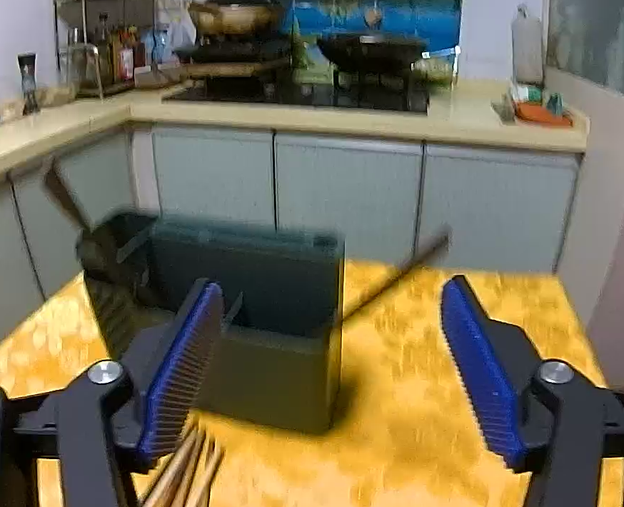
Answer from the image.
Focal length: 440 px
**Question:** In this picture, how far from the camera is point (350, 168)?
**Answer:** 103.6cm

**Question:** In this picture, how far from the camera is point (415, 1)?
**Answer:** 127.0cm

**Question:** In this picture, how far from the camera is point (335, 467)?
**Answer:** 33.2cm

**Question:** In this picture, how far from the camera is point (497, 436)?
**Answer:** 7.6cm

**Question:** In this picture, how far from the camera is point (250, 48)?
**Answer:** 110.6cm

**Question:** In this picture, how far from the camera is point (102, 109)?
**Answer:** 107.6cm

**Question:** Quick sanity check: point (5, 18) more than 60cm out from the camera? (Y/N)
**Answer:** Y

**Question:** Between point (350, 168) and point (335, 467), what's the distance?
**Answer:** 80.4cm

